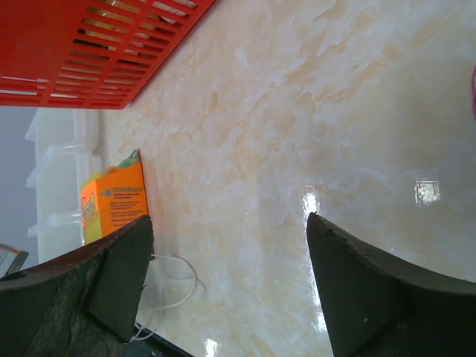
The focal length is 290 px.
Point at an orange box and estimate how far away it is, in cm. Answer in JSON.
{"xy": [113, 198], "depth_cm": 37.3}
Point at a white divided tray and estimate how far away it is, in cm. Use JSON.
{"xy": [58, 187], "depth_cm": 59.9}
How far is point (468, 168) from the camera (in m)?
0.149
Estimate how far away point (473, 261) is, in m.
0.147
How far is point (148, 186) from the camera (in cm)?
40.6
